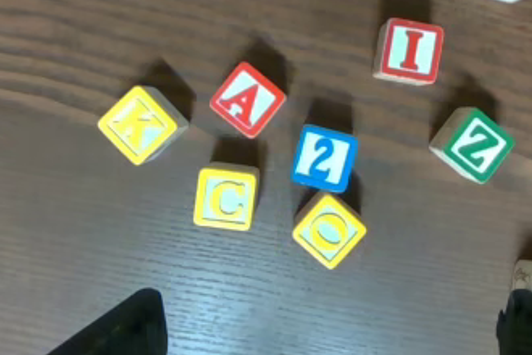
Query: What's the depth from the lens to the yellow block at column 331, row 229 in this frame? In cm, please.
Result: Depth: 27.6 cm.
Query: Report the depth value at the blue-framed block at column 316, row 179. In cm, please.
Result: About 27.4 cm from the camera.
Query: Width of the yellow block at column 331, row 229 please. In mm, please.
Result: It's about 32 mm across.
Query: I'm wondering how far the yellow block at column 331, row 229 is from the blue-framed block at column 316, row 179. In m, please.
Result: About 0.028 m, straight-line.
